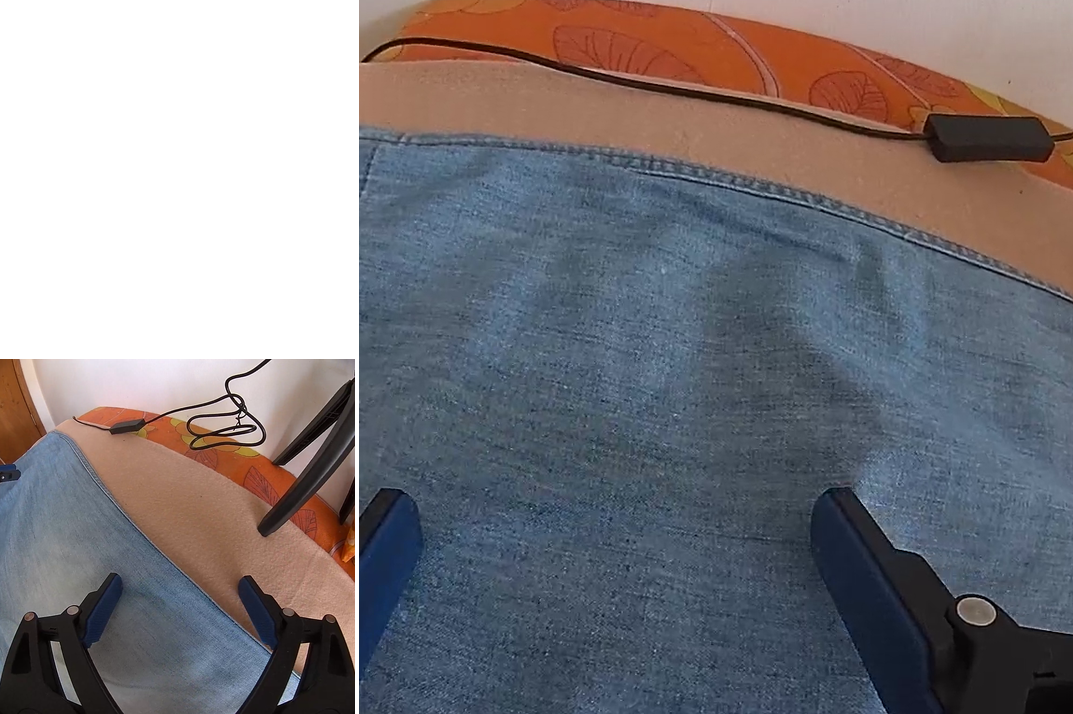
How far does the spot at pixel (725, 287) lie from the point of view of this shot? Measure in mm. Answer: 156 millimetres
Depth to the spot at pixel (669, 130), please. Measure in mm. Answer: 200 millimetres
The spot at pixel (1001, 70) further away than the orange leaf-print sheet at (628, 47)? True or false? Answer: True
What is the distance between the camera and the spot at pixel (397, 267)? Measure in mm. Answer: 137 millimetres
